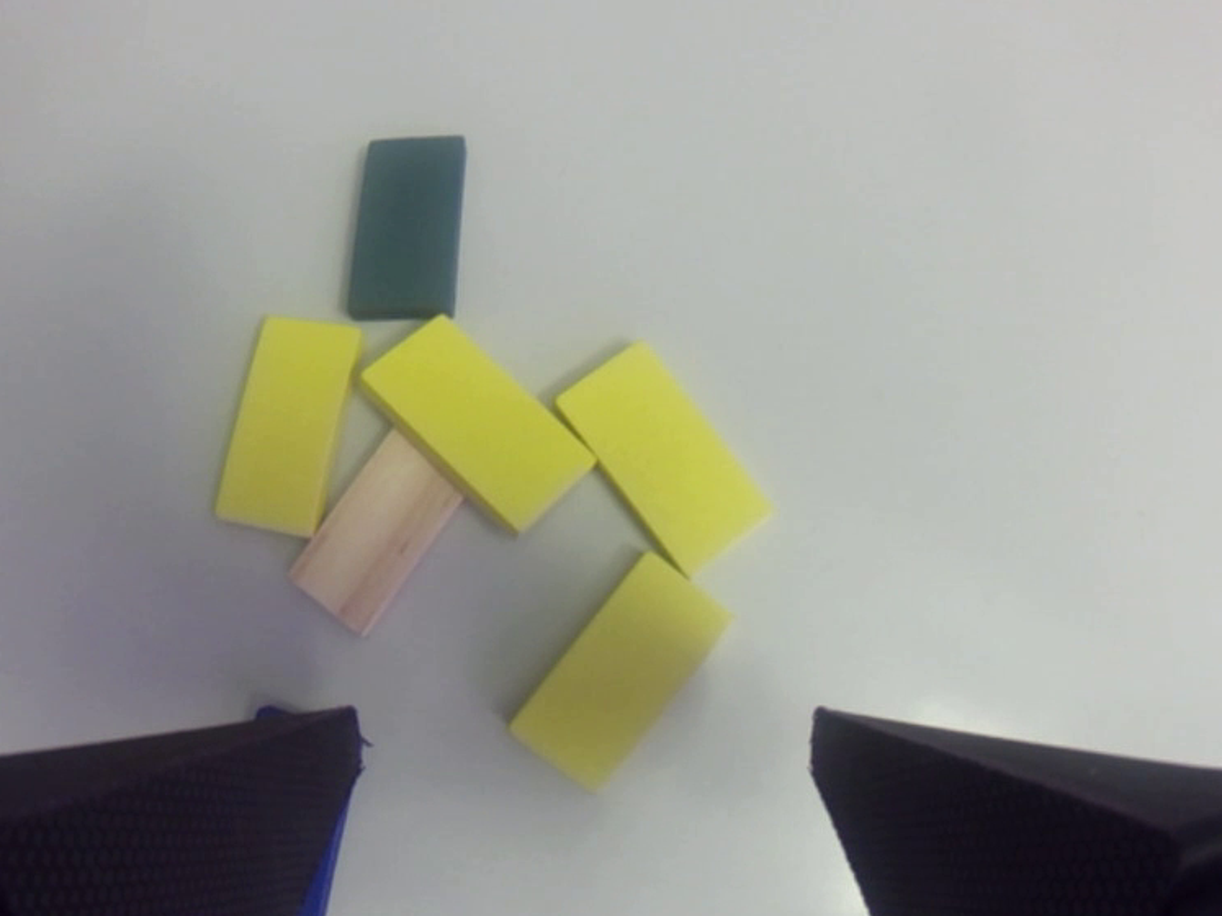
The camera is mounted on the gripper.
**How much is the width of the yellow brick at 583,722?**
2.1 cm.

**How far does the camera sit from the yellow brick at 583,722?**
13.3 cm.

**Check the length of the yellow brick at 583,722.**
4.2 cm.

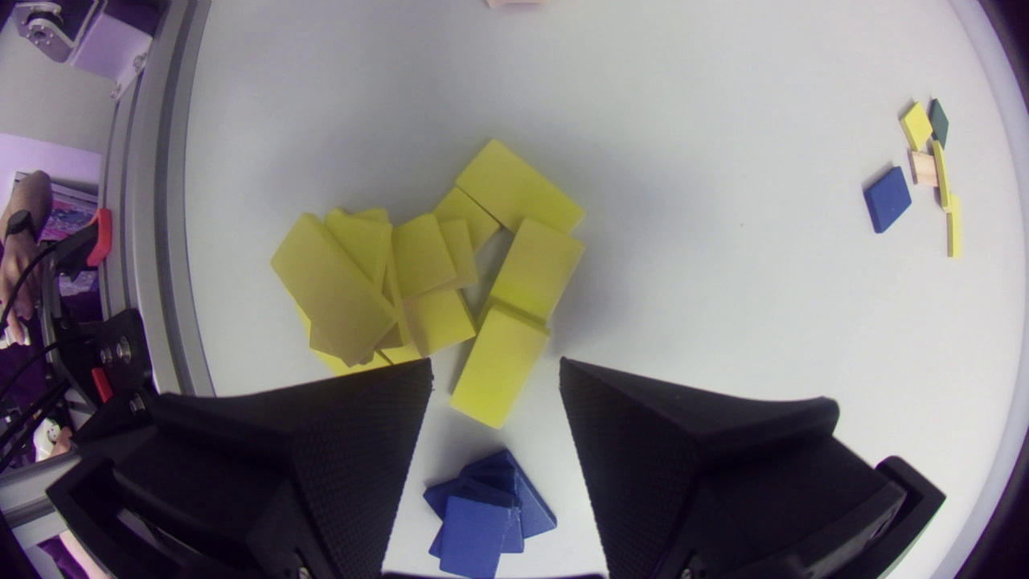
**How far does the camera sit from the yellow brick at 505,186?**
12.2 cm.

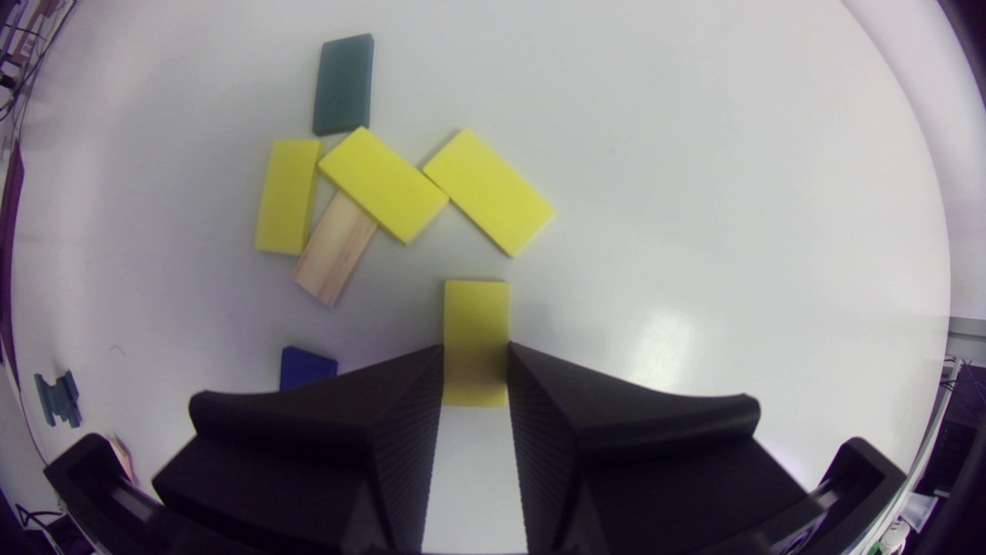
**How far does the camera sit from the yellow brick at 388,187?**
10.9 cm.

